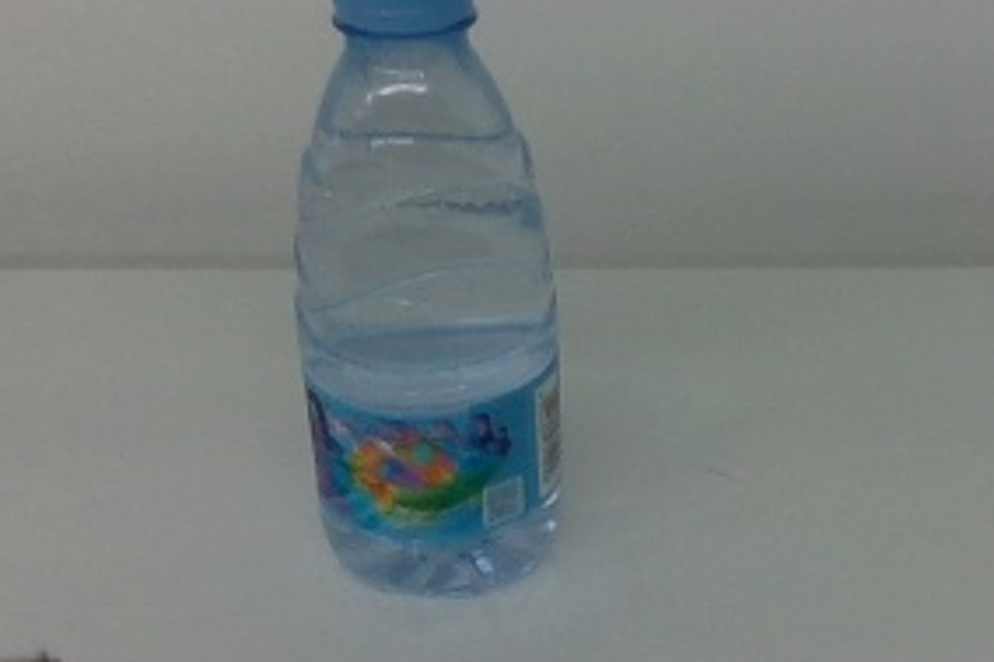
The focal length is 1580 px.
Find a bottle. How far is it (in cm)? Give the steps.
Pixel: (421, 246)
Endpoints: (297, 271), (546, 261)
Apparent size = sqrt((546 - 297)^2 + (271 - 261)^2) = 249 px
Physical size: about 5.9 cm
Depth = focal length * physical size / apparent size = 1580 * 5.9 / 249 = 37.4 cm
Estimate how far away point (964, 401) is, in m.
0.522
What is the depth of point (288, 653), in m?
0.406
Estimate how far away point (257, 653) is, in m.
0.406
